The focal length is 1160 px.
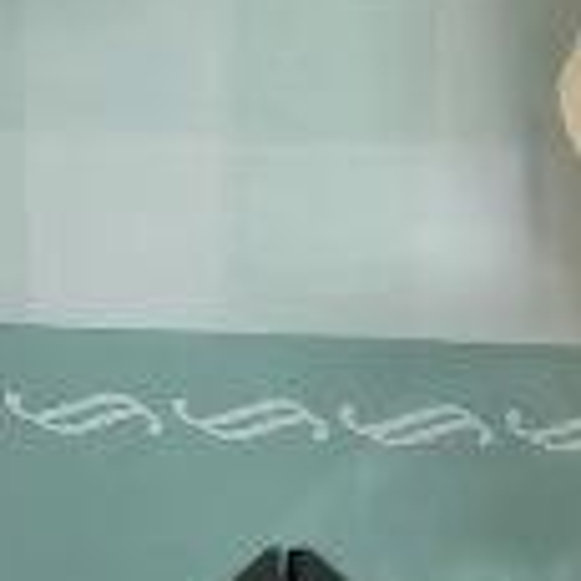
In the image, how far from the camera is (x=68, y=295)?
25.3cm

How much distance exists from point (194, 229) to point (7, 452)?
66 mm

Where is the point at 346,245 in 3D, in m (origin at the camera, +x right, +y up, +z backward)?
(0.012, 0.010, -0.250)

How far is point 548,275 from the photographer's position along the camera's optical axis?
253 millimetres

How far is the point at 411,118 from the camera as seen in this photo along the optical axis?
24.3cm

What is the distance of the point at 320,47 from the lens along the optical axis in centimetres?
23.8

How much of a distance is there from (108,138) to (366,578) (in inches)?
4.55

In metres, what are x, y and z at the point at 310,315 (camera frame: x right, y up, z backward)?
(0.004, -0.006, -0.254)

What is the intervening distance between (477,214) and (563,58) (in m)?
0.04

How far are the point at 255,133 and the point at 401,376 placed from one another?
62mm

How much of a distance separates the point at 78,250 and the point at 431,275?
0.251ft

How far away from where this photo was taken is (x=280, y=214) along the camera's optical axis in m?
0.25

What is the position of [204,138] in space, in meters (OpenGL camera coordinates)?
(-0.018, 0.032, -0.244)

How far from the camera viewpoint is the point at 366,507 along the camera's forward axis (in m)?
0.26

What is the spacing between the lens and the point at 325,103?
0.792 feet

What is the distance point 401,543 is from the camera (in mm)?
265

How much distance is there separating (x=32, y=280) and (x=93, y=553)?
0.213 feet

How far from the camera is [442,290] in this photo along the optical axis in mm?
253
